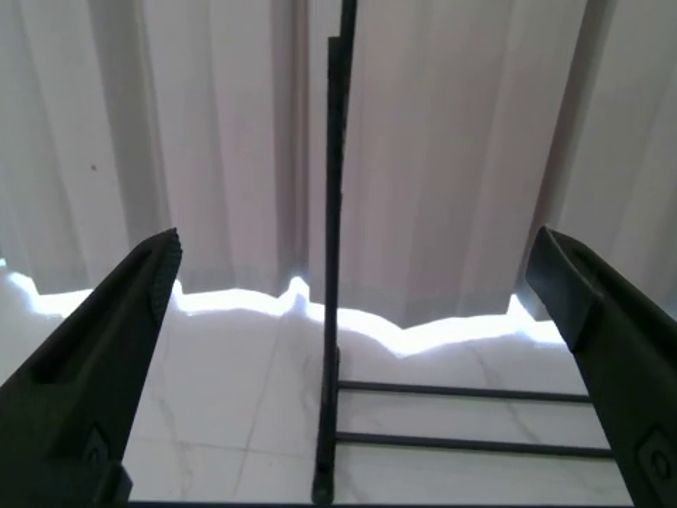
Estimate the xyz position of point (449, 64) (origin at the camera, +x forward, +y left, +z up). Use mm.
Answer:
(981, -233, 402)

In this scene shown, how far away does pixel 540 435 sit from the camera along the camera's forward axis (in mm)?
966

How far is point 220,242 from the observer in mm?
1236

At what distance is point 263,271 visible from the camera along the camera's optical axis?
4.145ft

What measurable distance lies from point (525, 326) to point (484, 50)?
0.702 meters

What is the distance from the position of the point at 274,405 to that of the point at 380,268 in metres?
0.441

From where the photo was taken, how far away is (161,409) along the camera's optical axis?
3.168 feet

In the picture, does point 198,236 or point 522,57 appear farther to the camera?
point 198,236

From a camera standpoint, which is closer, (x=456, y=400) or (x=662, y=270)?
(x=456, y=400)

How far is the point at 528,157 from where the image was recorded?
1.080 m

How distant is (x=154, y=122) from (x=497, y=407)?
3.385ft

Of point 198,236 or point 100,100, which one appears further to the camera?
point 198,236

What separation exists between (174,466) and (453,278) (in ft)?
2.627

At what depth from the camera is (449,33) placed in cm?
95.1

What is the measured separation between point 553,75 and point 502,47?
13.0 cm

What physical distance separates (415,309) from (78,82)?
3.239ft

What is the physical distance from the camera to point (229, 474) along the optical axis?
0.851 meters

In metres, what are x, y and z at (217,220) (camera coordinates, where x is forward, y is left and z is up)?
(1.203, 0.320, 0.088)

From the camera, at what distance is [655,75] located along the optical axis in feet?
3.229

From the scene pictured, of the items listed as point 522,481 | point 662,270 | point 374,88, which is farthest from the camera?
point 662,270

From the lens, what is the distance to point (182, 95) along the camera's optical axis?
1041 mm

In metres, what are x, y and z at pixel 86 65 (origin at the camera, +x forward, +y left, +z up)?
(1.000, 0.565, 0.423)

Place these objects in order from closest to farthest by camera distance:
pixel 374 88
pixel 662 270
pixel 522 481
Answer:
pixel 522 481
pixel 374 88
pixel 662 270
